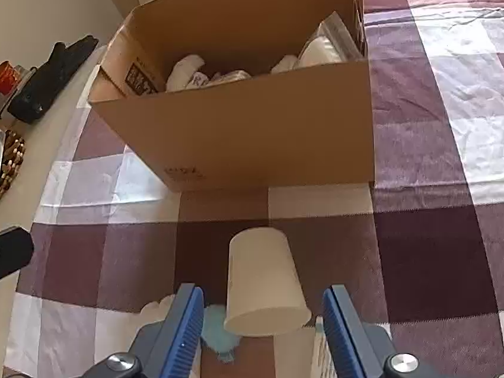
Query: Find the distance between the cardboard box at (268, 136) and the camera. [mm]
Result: It's 297 mm away.
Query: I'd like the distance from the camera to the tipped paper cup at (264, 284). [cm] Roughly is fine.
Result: Around 27 cm.
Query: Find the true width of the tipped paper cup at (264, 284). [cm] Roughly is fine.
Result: Around 6 cm across.
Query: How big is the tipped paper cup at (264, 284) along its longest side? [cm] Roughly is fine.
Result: Probably 9 cm.
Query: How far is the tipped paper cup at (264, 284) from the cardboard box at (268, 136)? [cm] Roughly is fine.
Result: The distance is about 12 cm.
